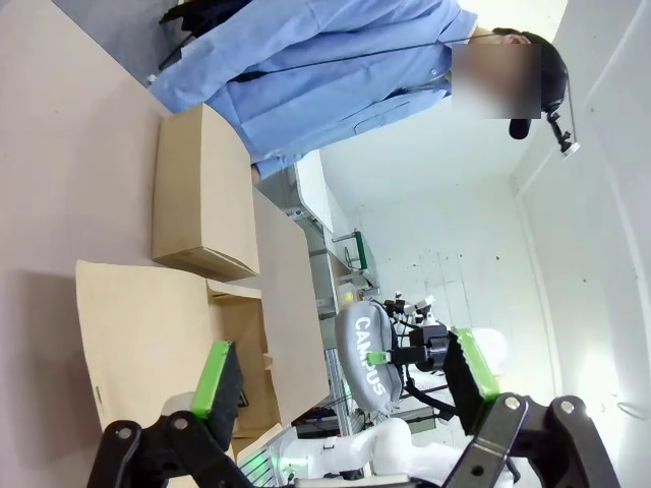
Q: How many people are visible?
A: There is one person visible.
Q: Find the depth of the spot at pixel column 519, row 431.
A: about 84mm
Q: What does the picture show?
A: A sideways view past black and green gripper fingers shows a person in a blue shirt at a table with cardboard boxes, with a white robot arm and a grey bag marked CAMPUS nearby.
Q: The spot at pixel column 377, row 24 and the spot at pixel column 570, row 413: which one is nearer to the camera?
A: the spot at pixel column 570, row 413
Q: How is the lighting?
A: Bright, with some overexposed areas.
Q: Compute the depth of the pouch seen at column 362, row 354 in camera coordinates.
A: about 647mm
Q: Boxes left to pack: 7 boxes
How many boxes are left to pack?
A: There are 7 boxes left to pack.
